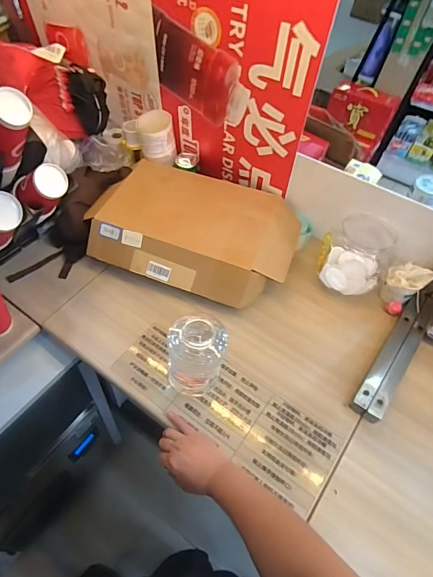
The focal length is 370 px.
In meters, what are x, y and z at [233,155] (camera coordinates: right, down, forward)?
(0.032, -0.302, 0.899)

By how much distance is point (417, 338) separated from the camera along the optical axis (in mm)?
762

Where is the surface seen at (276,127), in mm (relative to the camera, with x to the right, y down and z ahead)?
(111, -313, 782)

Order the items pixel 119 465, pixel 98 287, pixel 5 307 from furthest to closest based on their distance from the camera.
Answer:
1. pixel 119 465
2. pixel 98 287
3. pixel 5 307

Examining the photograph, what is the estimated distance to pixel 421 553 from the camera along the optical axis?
1.899ft

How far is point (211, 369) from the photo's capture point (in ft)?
2.003

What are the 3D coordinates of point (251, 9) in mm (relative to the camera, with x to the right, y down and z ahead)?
(51, -451, 655)

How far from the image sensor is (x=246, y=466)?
607 mm

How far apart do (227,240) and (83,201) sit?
1.194ft

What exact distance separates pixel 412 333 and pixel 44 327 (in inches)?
29.00

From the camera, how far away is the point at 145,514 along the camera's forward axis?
1.243 metres

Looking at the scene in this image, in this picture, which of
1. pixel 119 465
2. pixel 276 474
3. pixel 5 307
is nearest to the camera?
pixel 276 474

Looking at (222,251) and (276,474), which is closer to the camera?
(276,474)

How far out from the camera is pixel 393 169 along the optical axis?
250.2 cm

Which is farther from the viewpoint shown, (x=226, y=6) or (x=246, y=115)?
(x=246, y=115)

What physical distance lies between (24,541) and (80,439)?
15.78 inches

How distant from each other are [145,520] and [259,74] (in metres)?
1.366

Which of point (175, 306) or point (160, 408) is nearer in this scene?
point (160, 408)

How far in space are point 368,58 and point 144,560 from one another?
2.685 meters

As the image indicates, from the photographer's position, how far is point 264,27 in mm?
665

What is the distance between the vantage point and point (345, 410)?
27.03 inches

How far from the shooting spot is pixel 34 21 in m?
0.940

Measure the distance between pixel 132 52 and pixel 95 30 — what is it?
4.53 inches
